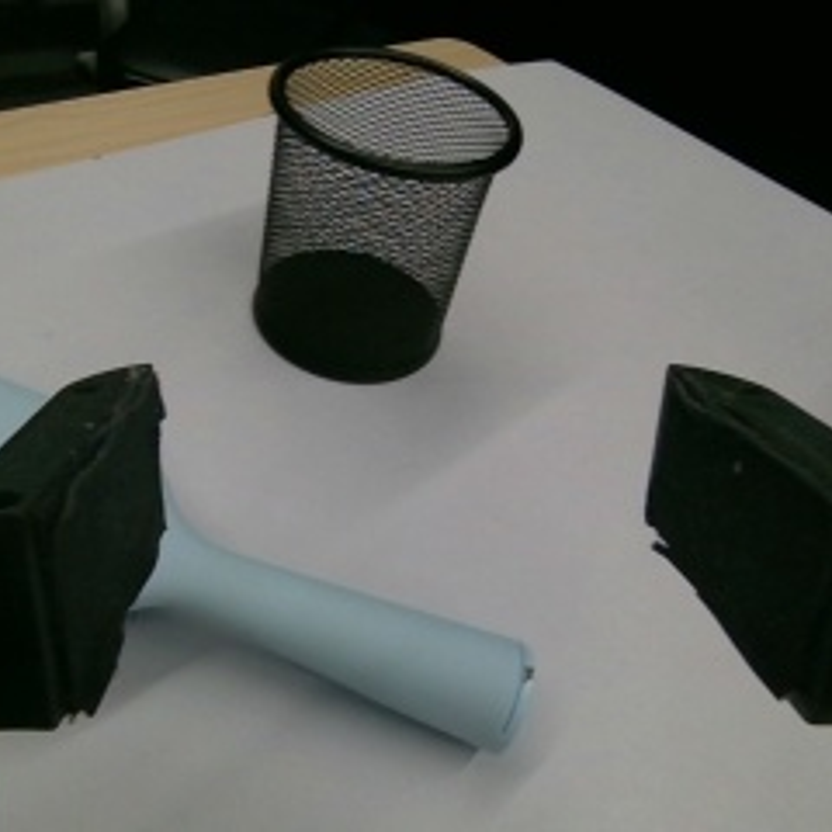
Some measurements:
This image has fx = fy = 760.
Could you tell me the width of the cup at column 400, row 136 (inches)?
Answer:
About 2.9 inches.
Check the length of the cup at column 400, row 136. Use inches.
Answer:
About 5.0 inches.
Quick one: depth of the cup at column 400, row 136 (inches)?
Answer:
About 12.2 inches.
